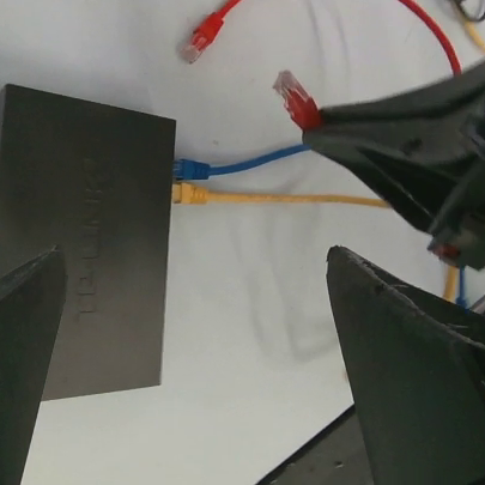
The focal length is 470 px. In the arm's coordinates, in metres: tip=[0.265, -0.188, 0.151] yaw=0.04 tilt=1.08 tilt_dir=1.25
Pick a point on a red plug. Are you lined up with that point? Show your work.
Red plug: pixel (205, 34)
Going straight down, the gripper lands at: (75, 252)
Gap right in the image ≈ 0.092 m
Gap up in the image ≈ 0.147 m
Image right, in the arm's axes = (cos(yaw), sin(yaw)) = (cos(0.04), sin(0.04)) = (0.999, 0.040)
Image up, in the arm's axes = (-sin(yaw), cos(yaw)) = (-0.040, 0.999)
Move = gap right × image right + gap up × image up = 0.092 × (0.999, 0.040) + 0.147 × (-0.040, 0.999) = (0.086, 0.151) m
New position = tip + move = (0.265, -0.188) + (0.086, 0.151) = (0.351, -0.037) m
Length of the move = √(0.086² + 0.151²) = 0.174 m
Lined up (within 0.02 m)? 0.174 ≥ 0.02, so no
